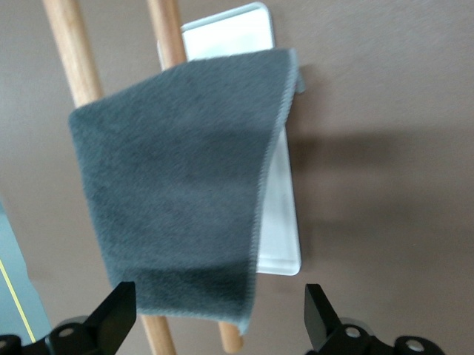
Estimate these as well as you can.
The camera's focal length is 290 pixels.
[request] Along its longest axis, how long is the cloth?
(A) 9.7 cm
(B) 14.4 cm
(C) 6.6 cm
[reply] B
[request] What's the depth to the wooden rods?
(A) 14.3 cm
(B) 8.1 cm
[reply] A
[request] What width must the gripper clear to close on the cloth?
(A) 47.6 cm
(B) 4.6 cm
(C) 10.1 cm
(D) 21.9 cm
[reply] C
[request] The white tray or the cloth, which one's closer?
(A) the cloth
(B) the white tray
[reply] A
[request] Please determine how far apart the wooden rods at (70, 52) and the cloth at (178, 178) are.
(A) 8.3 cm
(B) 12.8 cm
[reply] A
